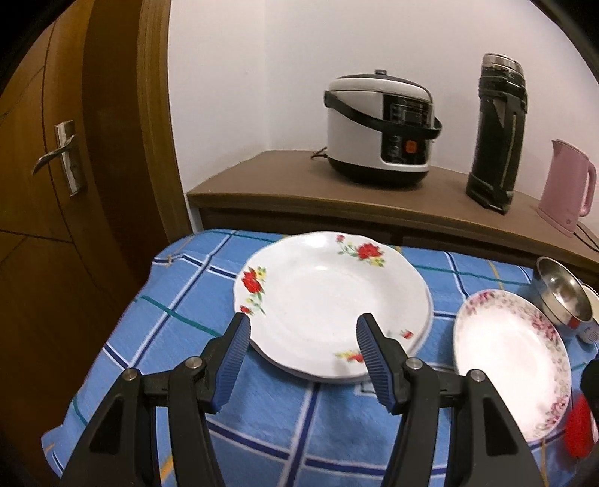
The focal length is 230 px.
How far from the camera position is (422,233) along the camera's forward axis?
0.321 meters

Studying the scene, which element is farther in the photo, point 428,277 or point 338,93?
point 338,93

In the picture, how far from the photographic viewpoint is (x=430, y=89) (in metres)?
0.453

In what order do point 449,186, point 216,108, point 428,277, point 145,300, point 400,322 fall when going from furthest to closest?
1. point 449,186
2. point 216,108
3. point 428,277
4. point 145,300
5. point 400,322

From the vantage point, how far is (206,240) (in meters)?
0.316

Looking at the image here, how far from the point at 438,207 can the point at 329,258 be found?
215 millimetres

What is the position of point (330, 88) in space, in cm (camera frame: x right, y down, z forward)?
(5.2, -30.3, 33.0)

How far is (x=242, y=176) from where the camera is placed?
17.32 inches

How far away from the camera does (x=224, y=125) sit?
44.0cm

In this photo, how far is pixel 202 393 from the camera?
0.062 meters

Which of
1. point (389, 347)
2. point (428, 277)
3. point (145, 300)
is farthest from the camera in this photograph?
point (428, 277)

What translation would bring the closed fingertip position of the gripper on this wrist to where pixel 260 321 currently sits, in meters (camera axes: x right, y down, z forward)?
(-0.033, 0.017, 0.052)

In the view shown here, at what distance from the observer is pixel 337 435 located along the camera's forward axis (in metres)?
0.123

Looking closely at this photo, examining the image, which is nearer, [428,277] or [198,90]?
[428,277]

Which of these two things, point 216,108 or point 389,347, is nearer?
point 389,347

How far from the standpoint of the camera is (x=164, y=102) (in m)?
0.252

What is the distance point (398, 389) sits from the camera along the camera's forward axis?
0.064 metres

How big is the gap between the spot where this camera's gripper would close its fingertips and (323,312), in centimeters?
9.0

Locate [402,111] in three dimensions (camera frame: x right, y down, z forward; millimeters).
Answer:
(160, -232, 286)

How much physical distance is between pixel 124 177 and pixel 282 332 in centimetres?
37.1

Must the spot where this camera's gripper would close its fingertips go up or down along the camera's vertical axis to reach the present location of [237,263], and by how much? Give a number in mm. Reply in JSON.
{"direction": "up", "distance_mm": 28}

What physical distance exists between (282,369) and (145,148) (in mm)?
345

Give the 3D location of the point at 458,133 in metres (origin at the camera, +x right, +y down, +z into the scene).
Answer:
(0.476, -0.376, 0.501)

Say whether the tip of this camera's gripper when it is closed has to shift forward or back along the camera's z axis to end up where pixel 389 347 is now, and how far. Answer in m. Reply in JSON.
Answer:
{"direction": "back", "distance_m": 0.046}

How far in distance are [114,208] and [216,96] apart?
316mm

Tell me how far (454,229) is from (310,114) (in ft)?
1.760

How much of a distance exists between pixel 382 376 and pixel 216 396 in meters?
0.061
